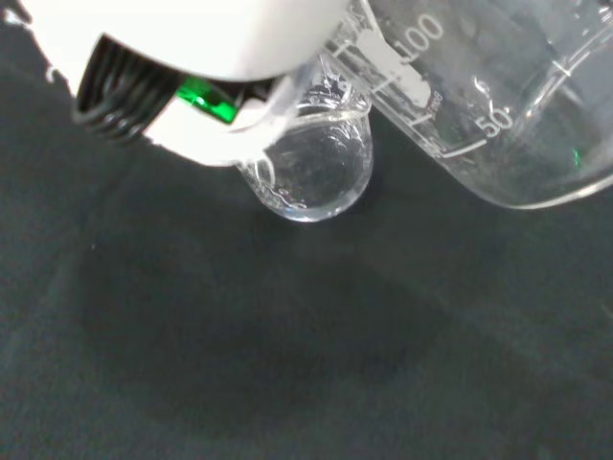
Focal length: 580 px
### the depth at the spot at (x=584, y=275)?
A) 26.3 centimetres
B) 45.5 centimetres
A

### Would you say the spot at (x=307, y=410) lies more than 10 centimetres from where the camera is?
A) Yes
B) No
A

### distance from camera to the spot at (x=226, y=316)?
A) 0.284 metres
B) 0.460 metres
A

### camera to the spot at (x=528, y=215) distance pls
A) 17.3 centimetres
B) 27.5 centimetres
B

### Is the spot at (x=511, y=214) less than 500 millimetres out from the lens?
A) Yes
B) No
A

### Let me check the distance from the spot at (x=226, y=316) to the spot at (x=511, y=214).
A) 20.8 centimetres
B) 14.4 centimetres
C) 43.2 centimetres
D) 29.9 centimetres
B

